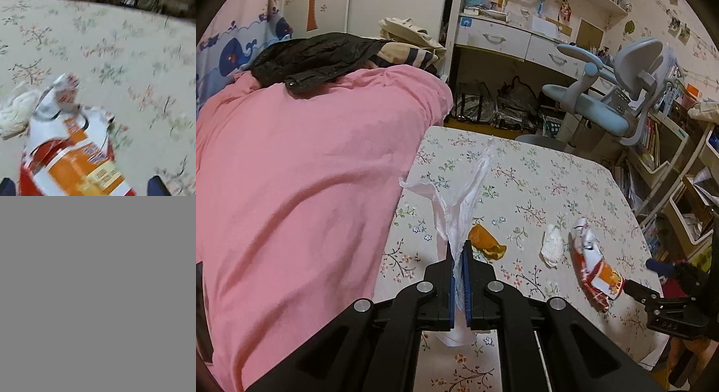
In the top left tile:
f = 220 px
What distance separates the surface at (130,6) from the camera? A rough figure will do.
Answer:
The range from the camera to the surface at (130,6) is 54 inches.
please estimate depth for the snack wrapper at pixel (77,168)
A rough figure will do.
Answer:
The estimated depth of the snack wrapper at pixel (77,168) from the camera is 6 inches.
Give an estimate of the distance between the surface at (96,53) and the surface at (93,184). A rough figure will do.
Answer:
The estimated distance from the surface at (93,184) to the surface at (96,53) is 8 inches.
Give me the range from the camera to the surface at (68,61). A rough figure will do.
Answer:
The image puts the surface at (68,61) at a depth of 11 inches.
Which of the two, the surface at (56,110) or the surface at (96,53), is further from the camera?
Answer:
Comparing the surface at (96,53) and the surface at (56,110), the more distant object is the surface at (96,53).
